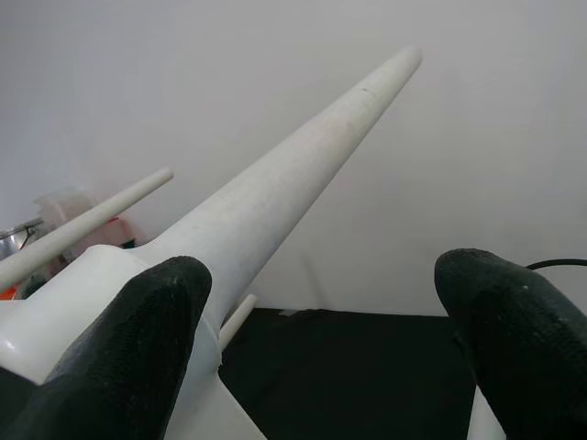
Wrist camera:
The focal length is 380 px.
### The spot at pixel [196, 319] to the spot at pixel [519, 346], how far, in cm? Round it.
7 cm

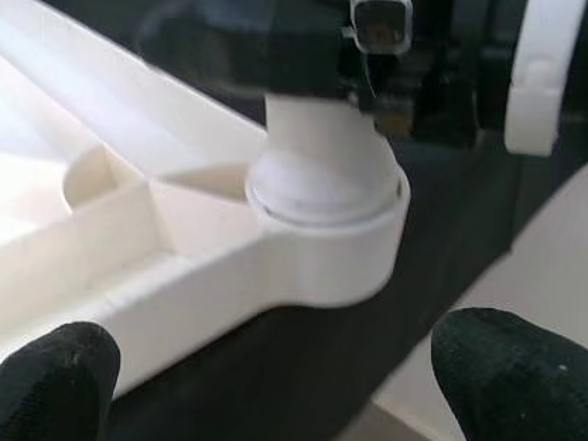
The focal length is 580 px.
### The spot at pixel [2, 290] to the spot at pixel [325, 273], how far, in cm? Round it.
10 cm

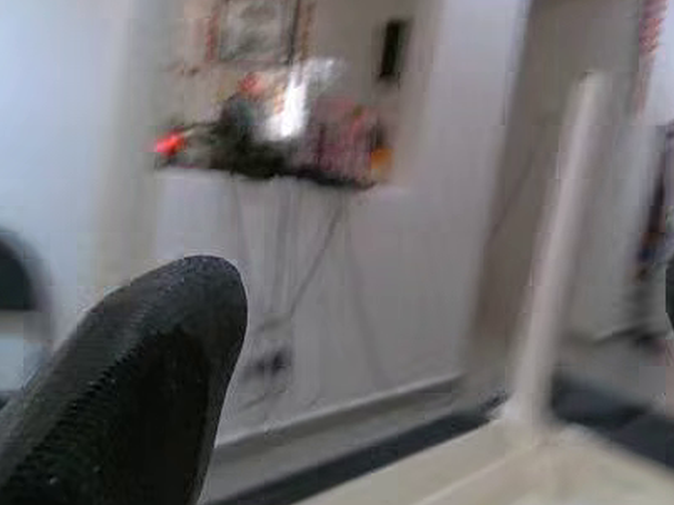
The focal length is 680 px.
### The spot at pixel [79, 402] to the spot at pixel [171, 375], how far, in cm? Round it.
1 cm

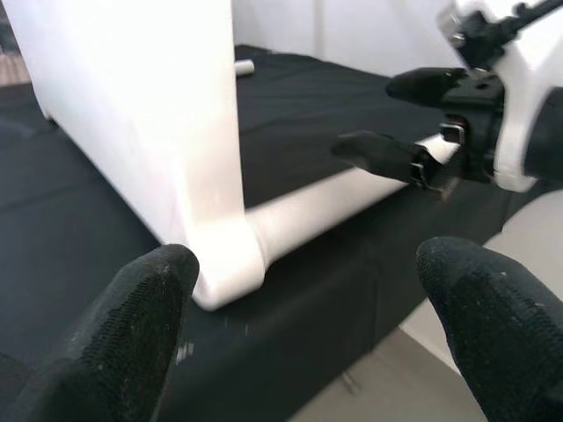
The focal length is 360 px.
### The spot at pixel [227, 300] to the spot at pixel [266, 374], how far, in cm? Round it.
5 cm

